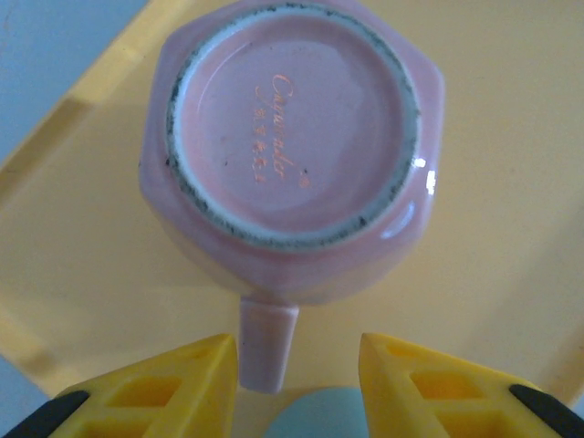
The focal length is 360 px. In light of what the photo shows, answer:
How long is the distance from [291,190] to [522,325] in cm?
16.0

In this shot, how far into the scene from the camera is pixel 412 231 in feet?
0.559

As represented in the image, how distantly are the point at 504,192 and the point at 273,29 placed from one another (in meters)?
0.152

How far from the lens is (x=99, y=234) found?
6.89 inches

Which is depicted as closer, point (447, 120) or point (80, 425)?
point (80, 425)

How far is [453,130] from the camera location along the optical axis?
17.7 centimetres

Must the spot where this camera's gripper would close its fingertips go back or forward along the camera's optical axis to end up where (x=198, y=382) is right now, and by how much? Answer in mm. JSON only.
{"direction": "back", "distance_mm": 27}

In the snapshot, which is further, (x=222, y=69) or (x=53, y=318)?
(x=53, y=318)

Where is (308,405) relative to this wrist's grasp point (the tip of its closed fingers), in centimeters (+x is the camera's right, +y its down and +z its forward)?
(0.6, 5.3, 7.4)

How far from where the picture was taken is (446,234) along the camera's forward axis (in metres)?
0.174

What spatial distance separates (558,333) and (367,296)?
3.69 inches

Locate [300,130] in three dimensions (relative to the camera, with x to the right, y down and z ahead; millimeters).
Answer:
(2, -18, 72)

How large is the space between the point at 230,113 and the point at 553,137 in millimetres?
177

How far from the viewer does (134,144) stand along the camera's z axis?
17.7 cm

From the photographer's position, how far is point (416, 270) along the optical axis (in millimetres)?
174

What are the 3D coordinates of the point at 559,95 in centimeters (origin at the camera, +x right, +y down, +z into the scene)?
(13.4, -6.2, 17.8)

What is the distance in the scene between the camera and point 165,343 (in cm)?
17.2

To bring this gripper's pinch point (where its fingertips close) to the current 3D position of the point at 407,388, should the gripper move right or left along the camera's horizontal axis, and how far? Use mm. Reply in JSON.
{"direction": "right", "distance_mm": 19}

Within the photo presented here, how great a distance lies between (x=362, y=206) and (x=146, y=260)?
13.7cm

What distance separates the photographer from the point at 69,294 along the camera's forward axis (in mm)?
173

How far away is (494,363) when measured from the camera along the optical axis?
0.559 ft

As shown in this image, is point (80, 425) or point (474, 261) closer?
point (80, 425)

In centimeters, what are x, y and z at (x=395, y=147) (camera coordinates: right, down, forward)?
(2.0, -1.4, 6.9)

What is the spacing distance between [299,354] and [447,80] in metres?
0.154

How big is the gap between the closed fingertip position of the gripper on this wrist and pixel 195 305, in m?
0.094
